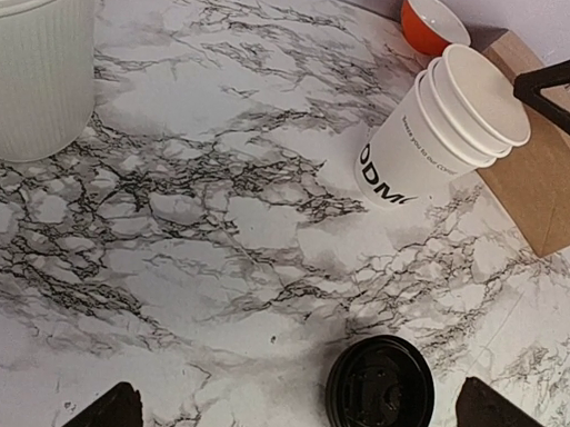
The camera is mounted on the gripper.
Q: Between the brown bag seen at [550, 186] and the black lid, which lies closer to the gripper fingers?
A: black lid
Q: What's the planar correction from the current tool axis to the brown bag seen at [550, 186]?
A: right 0.302 m; down 0.042 m
